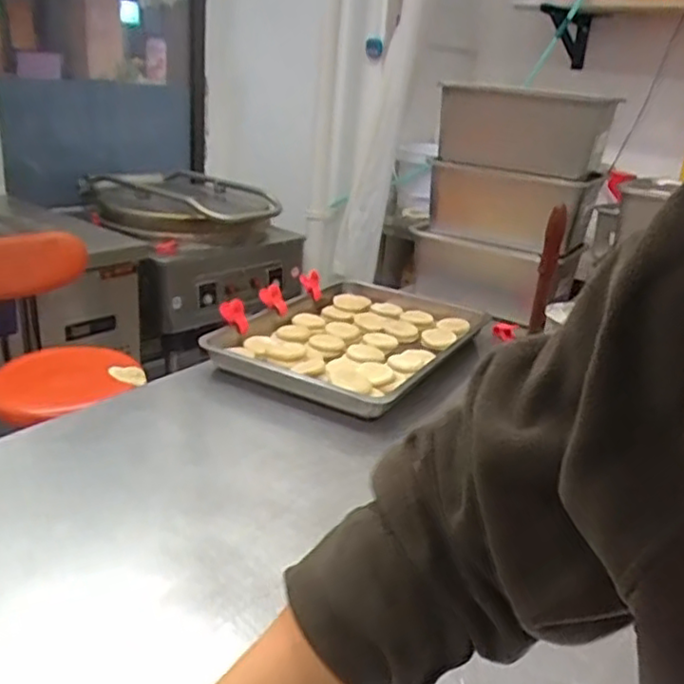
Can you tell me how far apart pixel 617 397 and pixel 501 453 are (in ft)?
0.21

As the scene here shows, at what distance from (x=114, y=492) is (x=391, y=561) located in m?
0.48

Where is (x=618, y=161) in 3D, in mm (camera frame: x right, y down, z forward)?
(936, -612, 2274)

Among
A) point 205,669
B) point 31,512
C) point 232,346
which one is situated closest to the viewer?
point 205,669

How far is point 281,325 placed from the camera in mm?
1219

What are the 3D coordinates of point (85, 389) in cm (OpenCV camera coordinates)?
(-52.3, 9.6, 137.0)

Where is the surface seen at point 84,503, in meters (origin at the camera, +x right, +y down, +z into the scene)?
(-0.274, 0.172, 0.716)

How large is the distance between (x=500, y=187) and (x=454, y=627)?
4.027 ft

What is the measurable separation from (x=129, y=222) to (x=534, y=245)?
1237 millimetres

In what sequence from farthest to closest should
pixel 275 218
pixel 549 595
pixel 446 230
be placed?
1. pixel 275 218
2. pixel 446 230
3. pixel 549 595

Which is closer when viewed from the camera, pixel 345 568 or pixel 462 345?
pixel 345 568

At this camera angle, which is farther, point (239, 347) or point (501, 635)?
point (239, 347)

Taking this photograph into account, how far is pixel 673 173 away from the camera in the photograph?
2.39m

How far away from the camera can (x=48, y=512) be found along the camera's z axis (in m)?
0.69

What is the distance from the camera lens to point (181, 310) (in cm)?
208.2

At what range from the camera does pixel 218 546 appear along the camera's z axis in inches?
26.83

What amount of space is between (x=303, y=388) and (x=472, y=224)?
2.189 feet

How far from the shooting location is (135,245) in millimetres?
1905

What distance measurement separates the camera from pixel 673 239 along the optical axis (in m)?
0.24

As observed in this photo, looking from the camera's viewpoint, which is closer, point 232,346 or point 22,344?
point 232,346

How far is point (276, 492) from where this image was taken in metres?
0.77

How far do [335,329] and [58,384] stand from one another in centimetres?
58.5

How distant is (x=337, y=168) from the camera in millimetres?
2770
